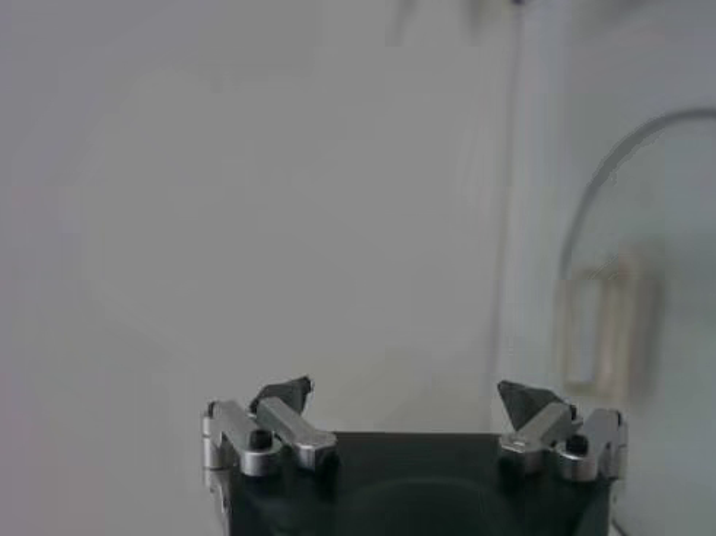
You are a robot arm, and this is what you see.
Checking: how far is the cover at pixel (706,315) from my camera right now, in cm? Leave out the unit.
27.1
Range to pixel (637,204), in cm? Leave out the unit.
33.6
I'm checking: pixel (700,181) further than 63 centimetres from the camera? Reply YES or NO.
NO.
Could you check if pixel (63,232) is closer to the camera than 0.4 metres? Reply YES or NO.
NO.
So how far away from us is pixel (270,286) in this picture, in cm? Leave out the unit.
64.4
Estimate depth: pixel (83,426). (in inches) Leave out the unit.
26.2
